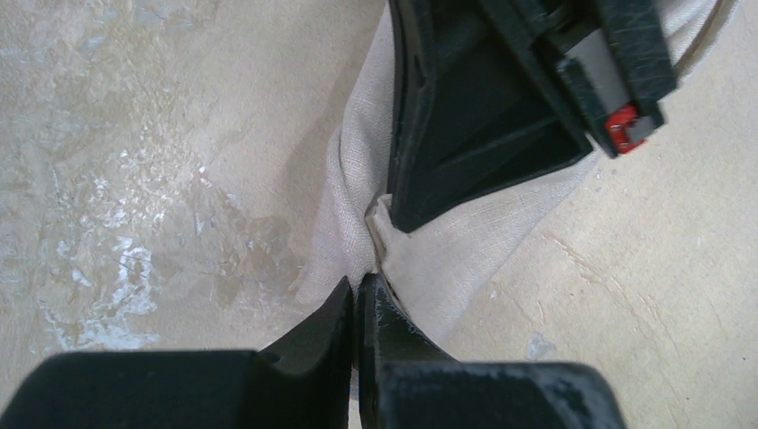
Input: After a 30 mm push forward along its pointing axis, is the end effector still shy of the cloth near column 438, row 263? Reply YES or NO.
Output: NO.
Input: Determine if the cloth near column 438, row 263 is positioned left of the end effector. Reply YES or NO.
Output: NO.
